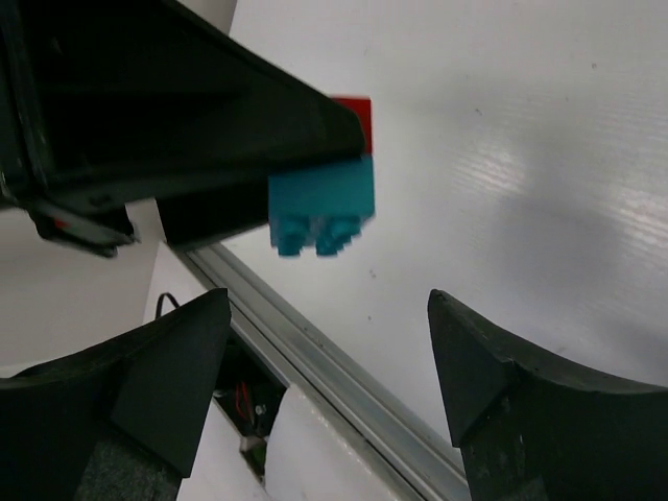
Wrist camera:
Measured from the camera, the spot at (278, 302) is 47.7 cm away.
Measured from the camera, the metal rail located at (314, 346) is 43.4 cm away.
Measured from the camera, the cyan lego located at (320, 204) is 12.2 cm away.
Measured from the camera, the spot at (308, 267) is 43.7 cm away.
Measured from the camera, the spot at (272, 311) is 48.6 cm away.
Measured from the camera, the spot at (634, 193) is 23.6 cm away.
